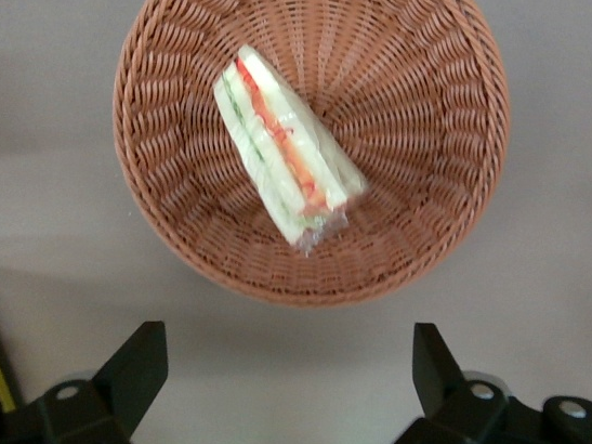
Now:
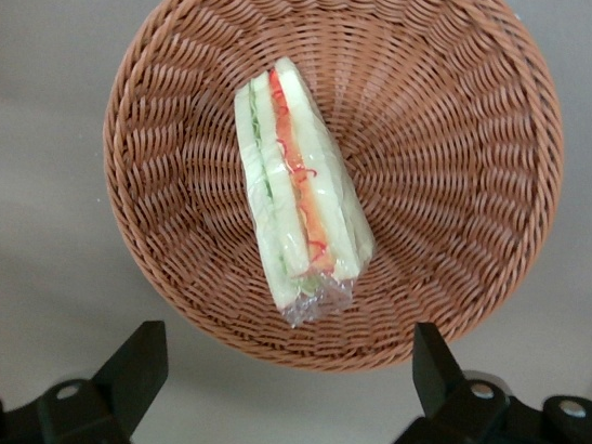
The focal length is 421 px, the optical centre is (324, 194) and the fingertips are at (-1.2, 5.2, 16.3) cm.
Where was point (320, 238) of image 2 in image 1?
[308, 179]
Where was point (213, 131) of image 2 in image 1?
[206, 126]
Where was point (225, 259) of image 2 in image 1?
[248, 232]
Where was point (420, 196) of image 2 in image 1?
[395, 130]
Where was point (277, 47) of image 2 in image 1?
[236, 38]
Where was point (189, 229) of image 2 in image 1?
[211, 214]
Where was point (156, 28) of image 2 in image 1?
[132, 52]
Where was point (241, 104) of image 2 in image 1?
[220, 94]
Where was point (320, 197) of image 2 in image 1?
[301, 147]
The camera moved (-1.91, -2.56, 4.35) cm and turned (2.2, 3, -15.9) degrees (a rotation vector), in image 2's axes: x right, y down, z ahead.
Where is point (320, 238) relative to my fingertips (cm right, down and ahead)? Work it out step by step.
In image 1: (308, 179)
Lens distortion: small
Corrected for the turn = (308, 179) rotated by (-2.2, -3, 15.9) degrees = (289, 188)
Disparity in y = 188 - 238 = -50 px
Pixels from centre = 188 - 194 = -6 px
Depth = (focal length * move down - pixels from centre * move ahead) / disparity = (421 * (-2.56) - (-6) * 4.35) / (-50) = (-1077.76 - (-26.1)) / (-50) = -1051.66 / (-50) = 21.0 cm
Right of the camera = (x - centre x) * depth / focal length = (320 - 324) * 21.0 / 421 = -0.2 cm
Down from the camera = (y - centre y) * depth / focal length = (238 - 194) * 21.0 / 421 = 2.2 cm
Offset = (right, down, depth) - fingertips = (-0.2, 2.2, 21.0) - (-1.2, 5.2, 16.3) = (1.0, -3.0, 4.7) cm
Between the fingers? no
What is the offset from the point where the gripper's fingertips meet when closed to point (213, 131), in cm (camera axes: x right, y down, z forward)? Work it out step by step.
In image 1: (206, 126)
Lens distortion: small
Corrected for the turn = (206, 126) rotated by (-2.2, -3, 15.9) degrees = (204, 108)
Disparity in y = 108 - 131 = -23 px
Pixels from centre = 108 - 194 = -86 px
Depth = (focal length * move down - pixels from centre * move ahead) / disparity = (421 * (-2.56) - (-86) * 4.35) / (-23) = (-1077.76 - (-374.1)) / (-23) = -703.66 / (-23) = 30.6 cm
Right of the camera = (x - centre x) * depth / focal length = (213 - 324) * 30.6 / 421 = -8.1 cm
Down from the camera = (y - centre y) * depth / focal length = (131 - 194) * 30.6 / 421 = -4.6 cm
Offset = (right, down, depth) - fingertips = (-8.1, -4.6, 30.6) - (-1.2, 5.2, 16.3) = (-6.9, -9.8, 14.3) cm
Between the fingers? no
